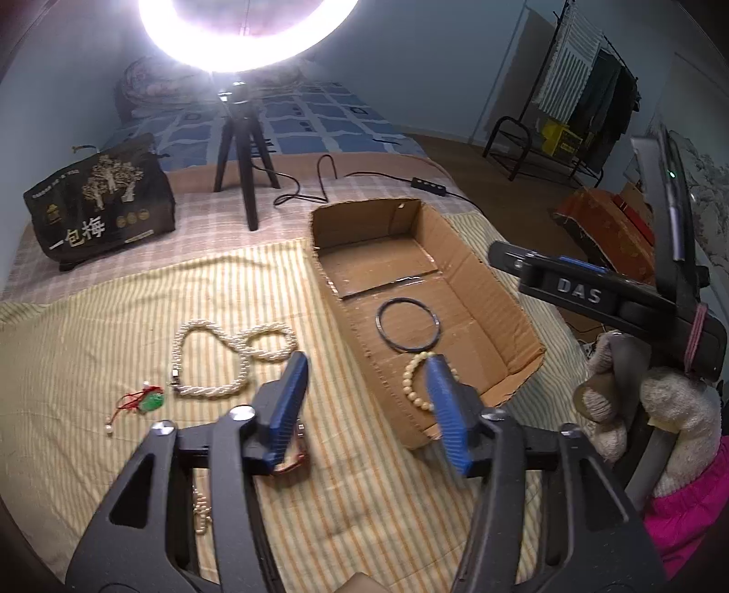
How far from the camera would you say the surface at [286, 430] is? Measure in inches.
I'd say 3.2 in.
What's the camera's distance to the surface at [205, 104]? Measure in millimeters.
Depth: 740 mm.
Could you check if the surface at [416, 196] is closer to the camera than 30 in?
yep
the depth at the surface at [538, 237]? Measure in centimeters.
It's about 121.7 cm away.
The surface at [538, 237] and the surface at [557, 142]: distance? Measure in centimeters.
roughly 103.0 cm
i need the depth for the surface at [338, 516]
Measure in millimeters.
It's about 174 mm away.
